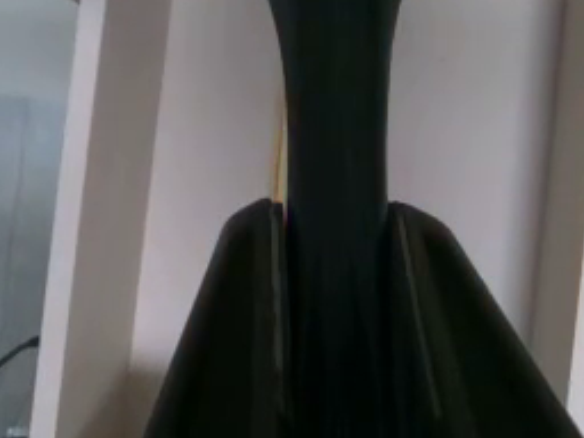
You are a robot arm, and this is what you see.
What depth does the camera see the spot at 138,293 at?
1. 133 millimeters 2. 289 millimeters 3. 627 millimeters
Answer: 3. 627 millimeters
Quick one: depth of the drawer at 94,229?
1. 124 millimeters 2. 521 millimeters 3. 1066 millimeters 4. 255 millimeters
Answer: 2. 521 millimeters
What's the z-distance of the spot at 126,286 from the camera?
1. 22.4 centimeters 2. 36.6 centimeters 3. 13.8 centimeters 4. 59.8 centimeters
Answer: 4. 59.8 centimeters
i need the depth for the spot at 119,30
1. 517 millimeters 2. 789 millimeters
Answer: 1. 517 millimeters
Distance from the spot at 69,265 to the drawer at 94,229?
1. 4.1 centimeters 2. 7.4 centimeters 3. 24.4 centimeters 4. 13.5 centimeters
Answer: 1. 4.1 centimeters
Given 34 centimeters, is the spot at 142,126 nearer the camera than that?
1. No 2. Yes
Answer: 1. No
